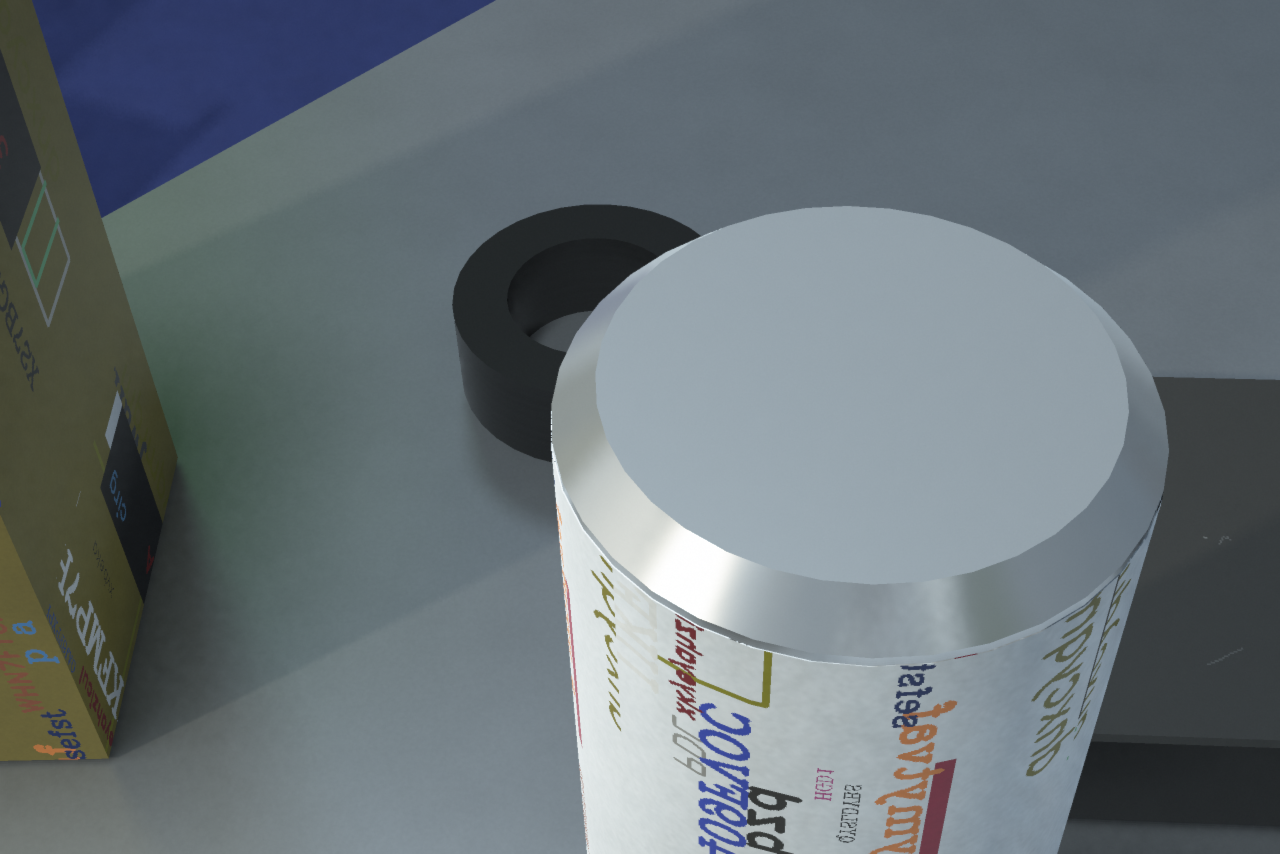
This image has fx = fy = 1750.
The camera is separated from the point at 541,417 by 31.6 cm.
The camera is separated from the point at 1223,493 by 28.5 cm.
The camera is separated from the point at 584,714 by 17.0 cm.
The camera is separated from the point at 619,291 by 16.0 cm.
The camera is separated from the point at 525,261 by 33.4 cm.
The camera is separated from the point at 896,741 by 14.3 cm.
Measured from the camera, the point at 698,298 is 15.6 cm away.
